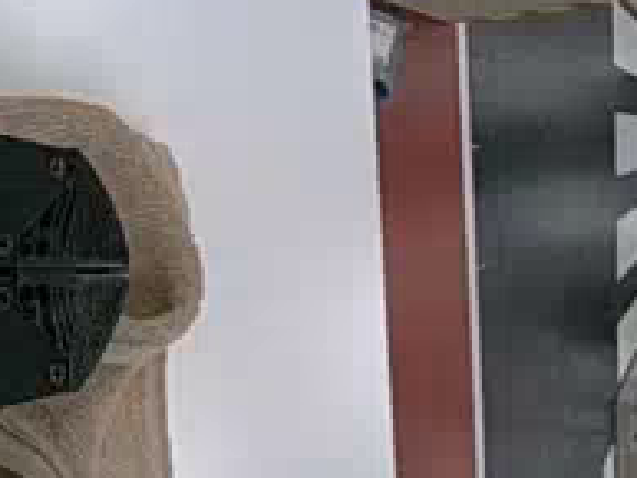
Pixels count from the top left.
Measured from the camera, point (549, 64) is 415.9 centimeters away.
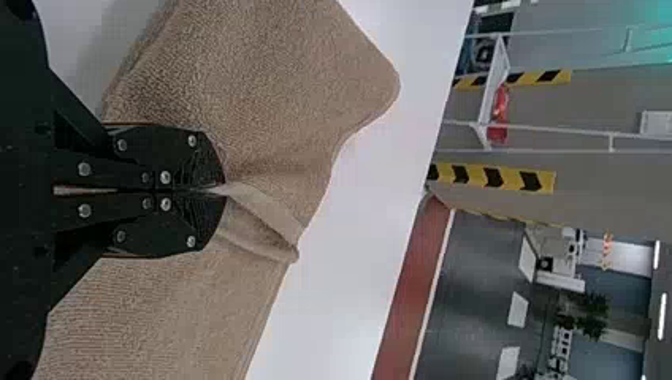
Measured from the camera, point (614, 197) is 164.2 centimeters away.
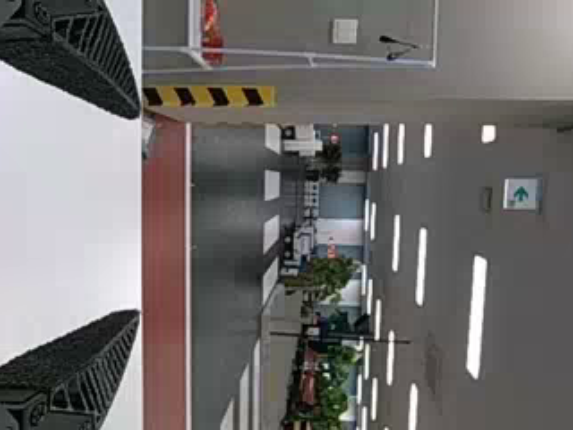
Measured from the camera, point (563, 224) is 257.2 centimeters away.
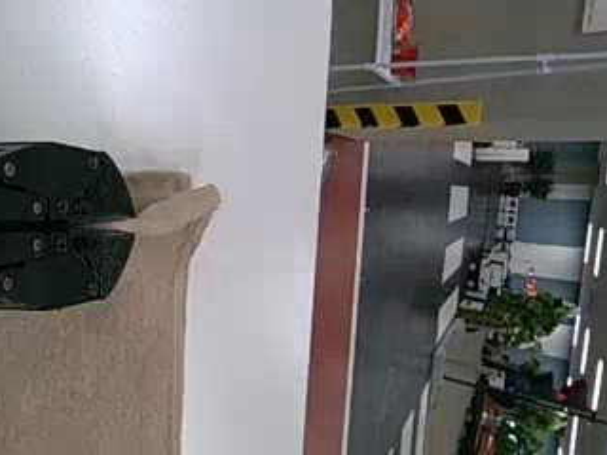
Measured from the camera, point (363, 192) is 303.3 centimeters away.
